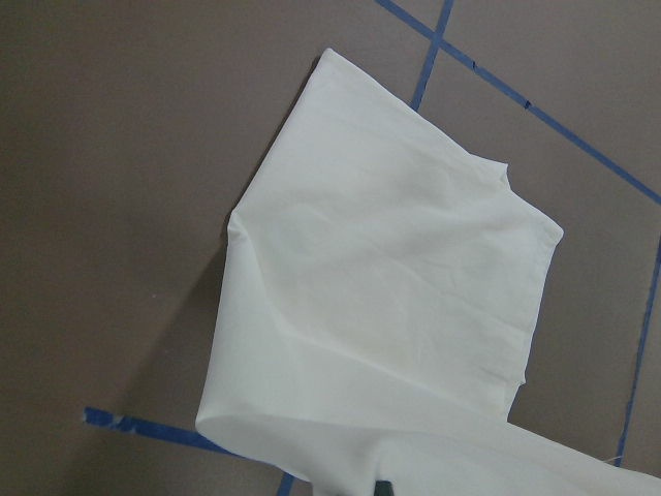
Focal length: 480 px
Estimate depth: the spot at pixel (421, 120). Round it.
44 centimetres
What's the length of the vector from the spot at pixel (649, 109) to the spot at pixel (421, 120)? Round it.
36 centimetres
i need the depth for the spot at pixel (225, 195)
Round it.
36 centimetres
